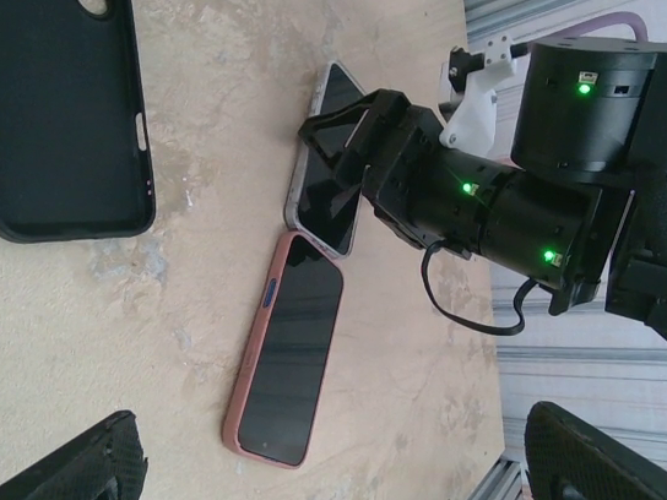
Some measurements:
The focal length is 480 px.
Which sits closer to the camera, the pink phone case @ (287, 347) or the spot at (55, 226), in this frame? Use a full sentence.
In the depth comparison of the pink phone case @ (287, 347) and the spot at (55, 226), the closer one is the spot at (55, 226).
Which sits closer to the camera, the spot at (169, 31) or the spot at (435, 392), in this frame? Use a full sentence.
In the depth comparison of the spot at (169, 31) and the spot at (435, 392), the closer one is the spot at (169, 31).
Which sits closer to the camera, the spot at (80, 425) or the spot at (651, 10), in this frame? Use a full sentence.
In the depth comparison of the spot at (80, 425) and the spot at (651, 10), the closer one is the spot at (80, 425).
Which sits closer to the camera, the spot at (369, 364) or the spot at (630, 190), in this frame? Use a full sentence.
In the depth comparison of the spot at (369, 364) and the spot at (630, 190), the closer one is the spot at (630, 190).
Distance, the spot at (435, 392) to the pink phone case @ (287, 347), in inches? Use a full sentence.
A straight line from the spot at (435, 392) to the pink phone case @ (287, 347) would be 10.5 inches long.
